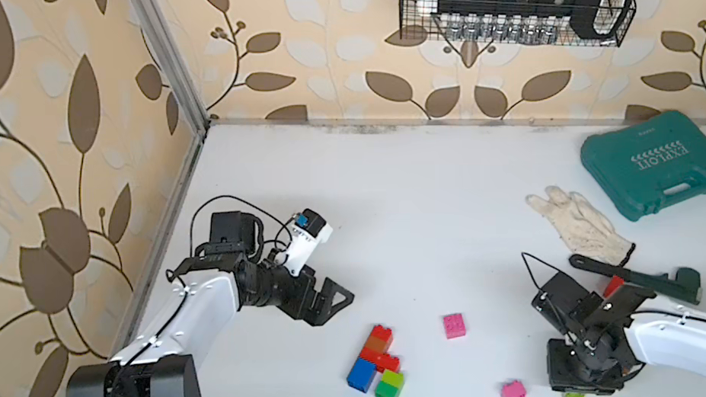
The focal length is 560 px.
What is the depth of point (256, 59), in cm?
113.2
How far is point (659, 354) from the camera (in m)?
0.59
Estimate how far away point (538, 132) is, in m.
1.22
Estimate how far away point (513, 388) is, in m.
0.85
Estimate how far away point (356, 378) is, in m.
0.86
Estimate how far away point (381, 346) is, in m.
0.89
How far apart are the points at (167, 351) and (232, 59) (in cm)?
79.0
